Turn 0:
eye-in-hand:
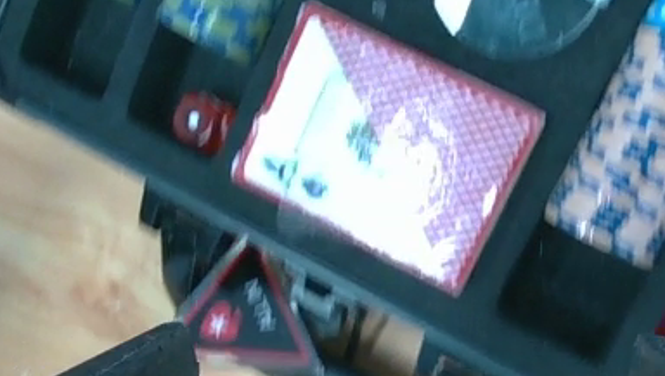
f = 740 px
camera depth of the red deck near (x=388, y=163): 25.2 cm.
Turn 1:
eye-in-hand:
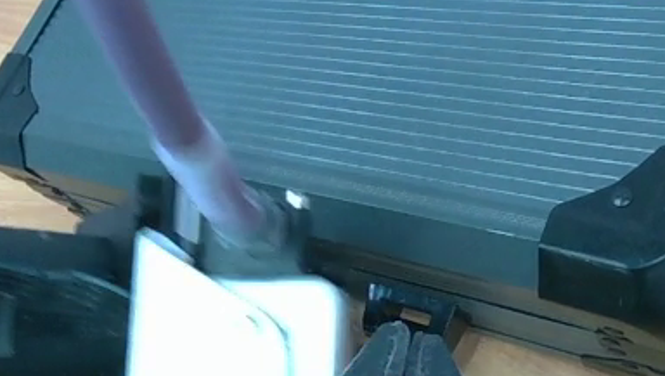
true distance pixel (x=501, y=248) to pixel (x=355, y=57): 9.5 cm.
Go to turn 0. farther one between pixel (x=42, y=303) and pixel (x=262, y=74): Pixel (x=42, y=303).
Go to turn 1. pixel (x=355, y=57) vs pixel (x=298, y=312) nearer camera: Pixel (x=298, y=312).
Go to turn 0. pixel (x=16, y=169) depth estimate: 37.3 cm.
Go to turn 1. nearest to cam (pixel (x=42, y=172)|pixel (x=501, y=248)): Pixel (x=501, y=248).
